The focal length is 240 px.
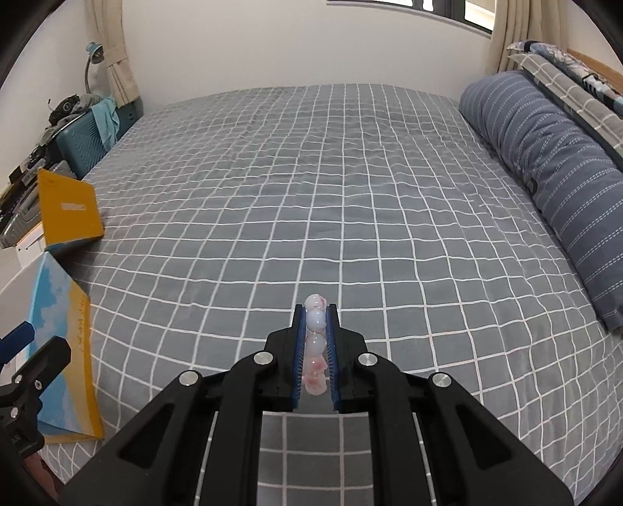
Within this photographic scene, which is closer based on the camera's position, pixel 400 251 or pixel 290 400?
pixel 290 400

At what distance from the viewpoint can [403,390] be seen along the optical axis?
0.058 m

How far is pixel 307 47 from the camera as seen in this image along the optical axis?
691 millimetres

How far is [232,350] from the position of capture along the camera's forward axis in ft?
0.719

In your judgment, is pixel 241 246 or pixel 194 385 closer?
pixel 194 385

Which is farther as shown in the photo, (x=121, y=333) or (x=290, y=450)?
(x=121, y=333)

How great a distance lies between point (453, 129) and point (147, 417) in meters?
0.877

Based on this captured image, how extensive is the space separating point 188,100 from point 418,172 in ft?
3.393

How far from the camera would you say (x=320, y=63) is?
744 millimetres

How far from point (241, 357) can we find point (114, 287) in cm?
24.5

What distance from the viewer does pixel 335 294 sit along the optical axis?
0.876ft

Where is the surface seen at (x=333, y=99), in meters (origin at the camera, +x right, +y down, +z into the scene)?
(0.053, -0.535, 0.709)

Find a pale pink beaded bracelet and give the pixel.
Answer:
(316, 331)

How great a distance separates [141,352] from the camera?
0.208 m

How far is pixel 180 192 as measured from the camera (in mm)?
435

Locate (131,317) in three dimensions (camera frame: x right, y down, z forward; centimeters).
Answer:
(-24.5, 8.5, 23.6)

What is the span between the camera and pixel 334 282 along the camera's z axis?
0.278m

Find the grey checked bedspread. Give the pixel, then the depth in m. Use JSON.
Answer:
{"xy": [312, 175], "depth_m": 0.448}

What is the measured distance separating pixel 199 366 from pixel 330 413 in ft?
0.452
